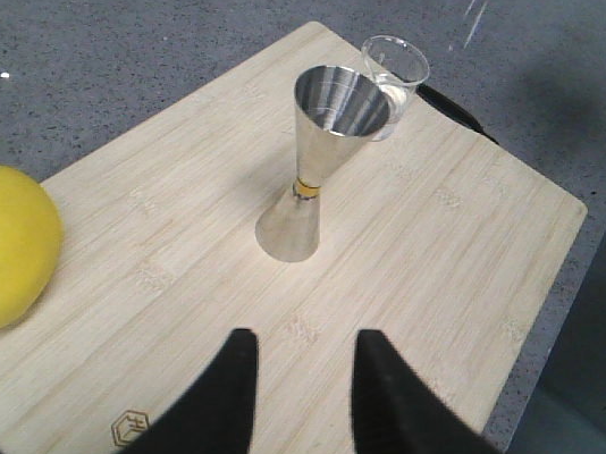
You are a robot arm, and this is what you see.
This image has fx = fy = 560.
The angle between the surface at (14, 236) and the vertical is 47°.
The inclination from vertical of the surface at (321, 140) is 13°.
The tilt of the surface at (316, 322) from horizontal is 1°.
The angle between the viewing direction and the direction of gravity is 38°.
